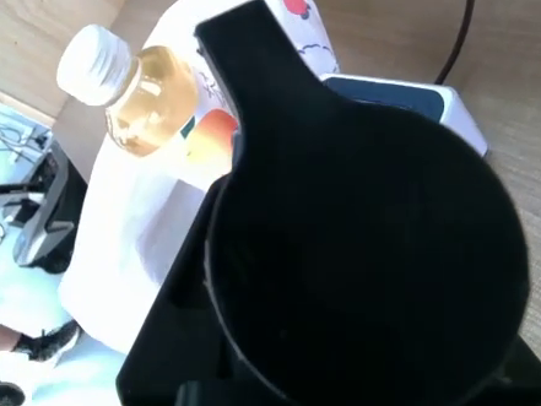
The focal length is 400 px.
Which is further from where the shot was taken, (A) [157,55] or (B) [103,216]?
(B) [103,216]

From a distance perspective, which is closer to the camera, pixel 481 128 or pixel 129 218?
pixel 481 128

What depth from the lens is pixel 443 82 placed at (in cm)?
29.7

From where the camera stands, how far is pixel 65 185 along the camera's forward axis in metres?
1.789

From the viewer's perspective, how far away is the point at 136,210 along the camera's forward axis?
411 mm

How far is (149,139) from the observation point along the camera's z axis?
0.239 meters

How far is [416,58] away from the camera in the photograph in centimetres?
31.4

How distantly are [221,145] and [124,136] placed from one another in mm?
58

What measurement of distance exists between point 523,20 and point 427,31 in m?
0.066

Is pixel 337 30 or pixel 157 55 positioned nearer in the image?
pixel 157 55

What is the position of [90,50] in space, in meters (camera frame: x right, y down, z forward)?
(-0.094, -0.079, 0.207)

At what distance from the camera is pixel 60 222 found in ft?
5.962

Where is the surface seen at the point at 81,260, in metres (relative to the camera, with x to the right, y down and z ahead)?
(-0.178, 0.054, 0.371)

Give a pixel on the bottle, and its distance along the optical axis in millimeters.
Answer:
(140, 92), 224 millimeters

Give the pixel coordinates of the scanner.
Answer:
(414,101)

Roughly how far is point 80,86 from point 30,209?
2038 millimetres

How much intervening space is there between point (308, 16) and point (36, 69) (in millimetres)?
574

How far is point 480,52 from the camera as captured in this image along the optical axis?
11.41 inches

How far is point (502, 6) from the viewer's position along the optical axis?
293mm
